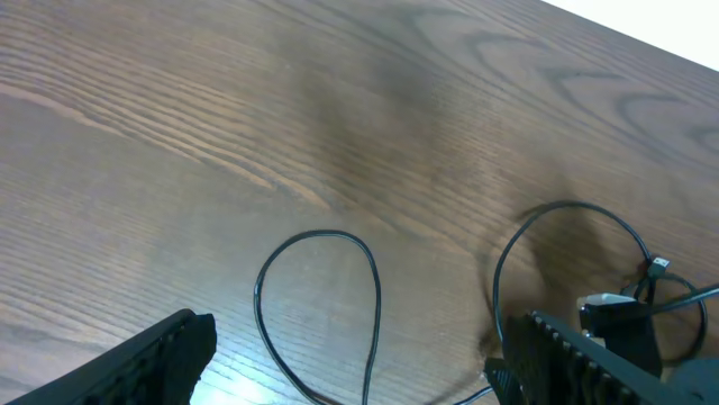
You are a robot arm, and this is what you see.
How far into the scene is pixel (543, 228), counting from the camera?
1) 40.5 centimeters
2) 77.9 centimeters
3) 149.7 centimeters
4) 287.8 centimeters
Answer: 1
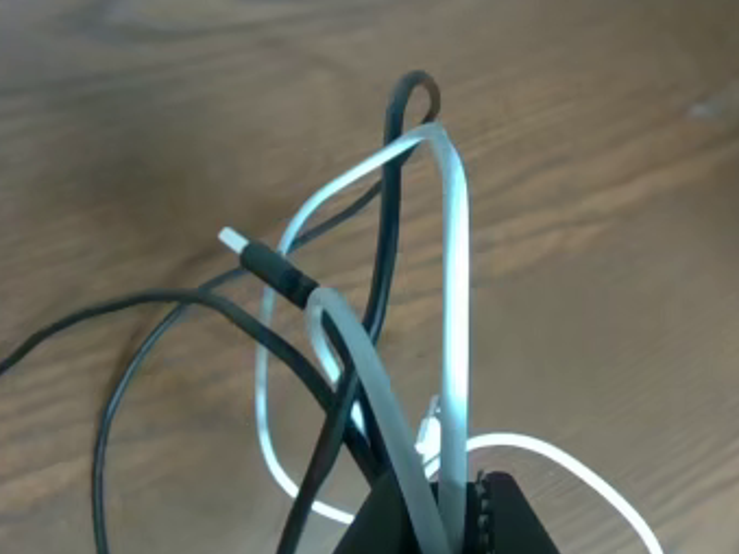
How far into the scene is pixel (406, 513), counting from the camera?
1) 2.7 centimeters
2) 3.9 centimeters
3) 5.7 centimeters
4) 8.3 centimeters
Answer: 4
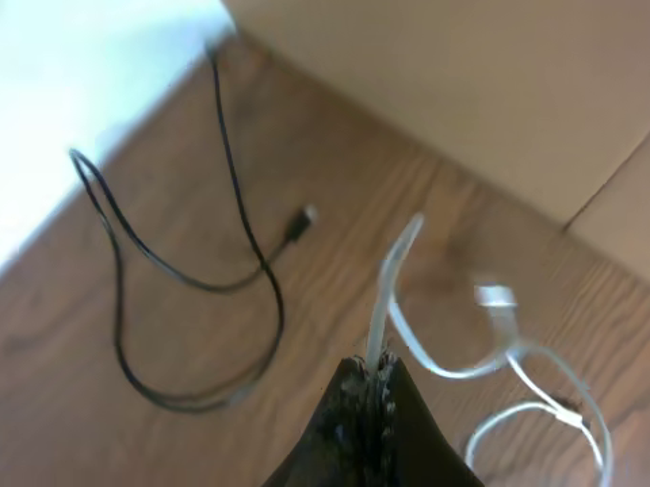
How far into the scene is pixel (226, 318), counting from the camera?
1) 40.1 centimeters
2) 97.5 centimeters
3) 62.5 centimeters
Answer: 1
